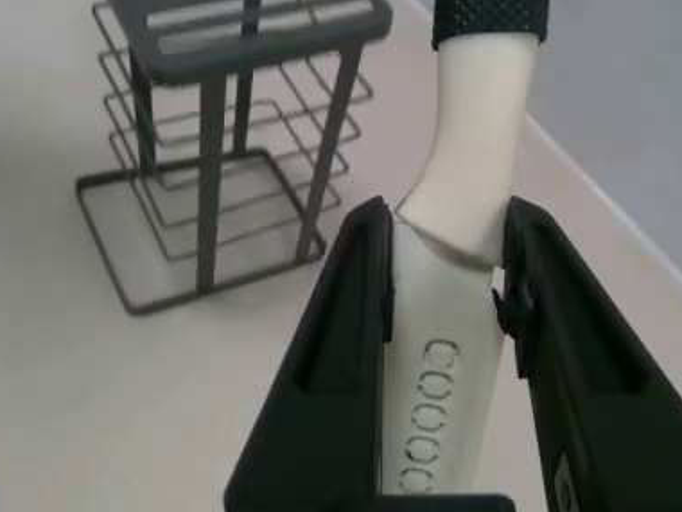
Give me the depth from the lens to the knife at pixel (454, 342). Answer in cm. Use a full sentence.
The knife at pixel (454, 342) appears at a camera distance of 11.9 cm.
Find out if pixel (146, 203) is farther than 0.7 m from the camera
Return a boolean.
False
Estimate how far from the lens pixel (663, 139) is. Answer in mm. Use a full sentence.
Along the camera's viewing axis, pixel (663, 139) is 567 mm out.
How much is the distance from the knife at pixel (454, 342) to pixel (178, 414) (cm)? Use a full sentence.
From the knife at pixel (454, 342) to pixel (178, 414) it is 28.4 cm.
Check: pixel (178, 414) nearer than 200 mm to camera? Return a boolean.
False
